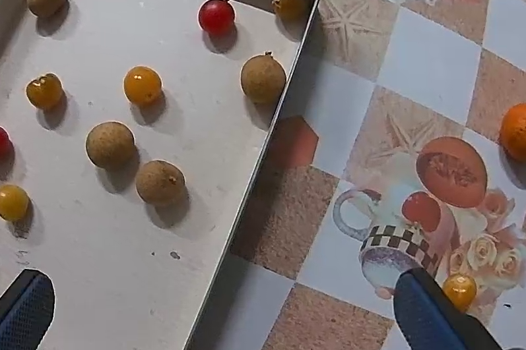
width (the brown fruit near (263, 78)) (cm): 2.5
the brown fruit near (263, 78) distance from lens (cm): 21.2
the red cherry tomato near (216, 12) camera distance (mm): 227
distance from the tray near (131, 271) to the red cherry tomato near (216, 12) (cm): 15.7
